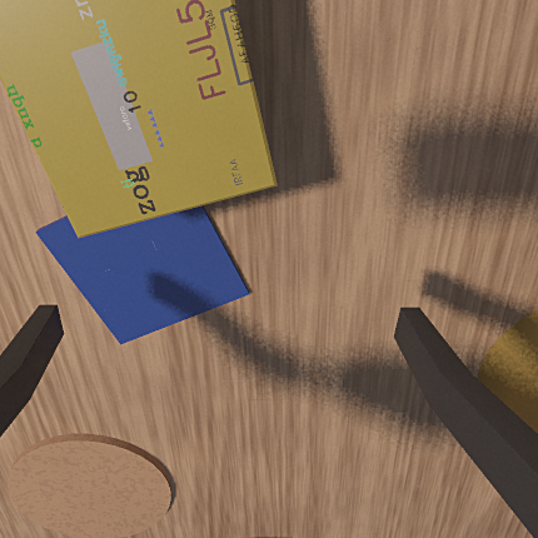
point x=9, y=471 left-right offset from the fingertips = left: 11.4 centimeters
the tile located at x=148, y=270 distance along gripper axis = 4.0 centimeters
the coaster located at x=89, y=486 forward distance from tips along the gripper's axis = 3.6 centimeters
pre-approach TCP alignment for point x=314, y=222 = right: 3.3 centimeters / up: 1.0 centimeters
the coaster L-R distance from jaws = left: 7.1 centimeters
